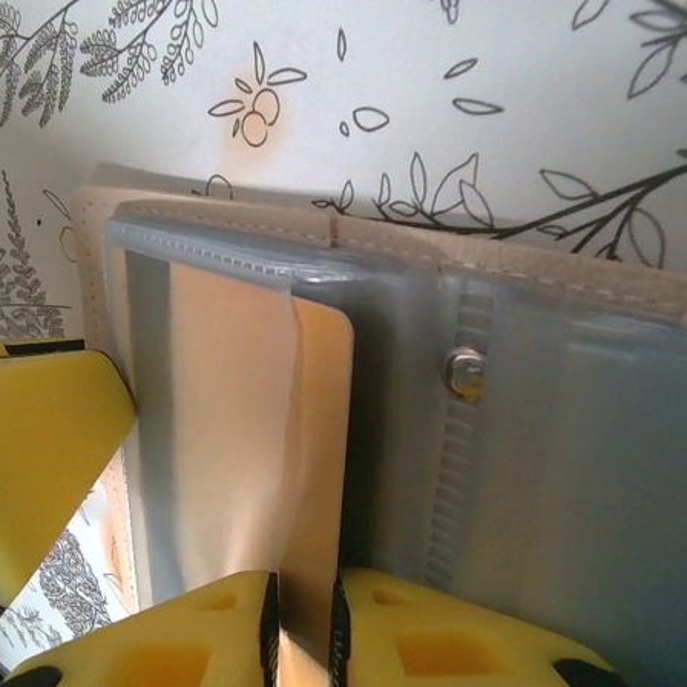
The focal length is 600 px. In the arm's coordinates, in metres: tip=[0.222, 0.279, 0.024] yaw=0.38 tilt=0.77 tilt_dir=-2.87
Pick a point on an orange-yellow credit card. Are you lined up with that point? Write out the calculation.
Orange-yellow credit card: at (313, 443)
Spot straight below the gripper: (303, 595)
Offset right in the image: about 0.003 m
Offset up in the image: about 0.028 m
Image right, in the arm's axes = (cos(yaw), sin(yaw)) = (cos(0.38), sin(0.38)) = (0.929, 0.371)
Image up, in the arm's axes = (-sin(yaw), cos(yaw)) = (-0.371, 0.929)
Move = offset right * image right + offset up * image up = 0.003 * (0.929, 0.371) + 0.028 * (-0.371, 0.929) = (-0.008, 0.027) m
Goal = tip + move = (0.222, 0.279) + (-0.008, 0.027) = (0.214, 0.306) m
Length of the move = sqrt((-0.008)^2 + 0.027^2) = 0.028 m
Lined up (within 0.02 m)? 0.028 >= 0.02, so no
